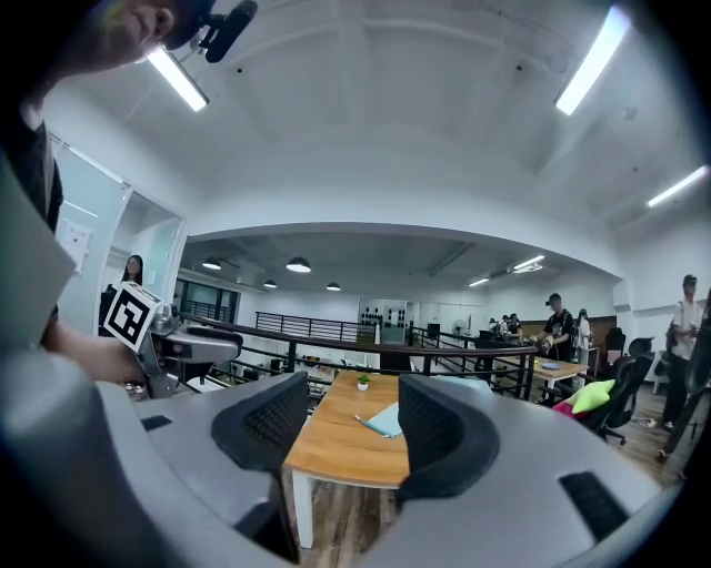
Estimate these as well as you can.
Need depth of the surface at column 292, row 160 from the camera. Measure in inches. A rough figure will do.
Roughly 72 in from the viewpoint.
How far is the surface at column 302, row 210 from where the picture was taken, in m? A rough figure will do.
The camera is 1.69 m from the surface at column 302, row 210.
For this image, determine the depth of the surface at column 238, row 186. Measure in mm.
Looks like 1887 mm.
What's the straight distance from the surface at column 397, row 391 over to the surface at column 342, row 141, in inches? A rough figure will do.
About 110 in.
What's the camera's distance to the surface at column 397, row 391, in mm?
I'd estimate 989 mm.
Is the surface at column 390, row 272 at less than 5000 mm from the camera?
No
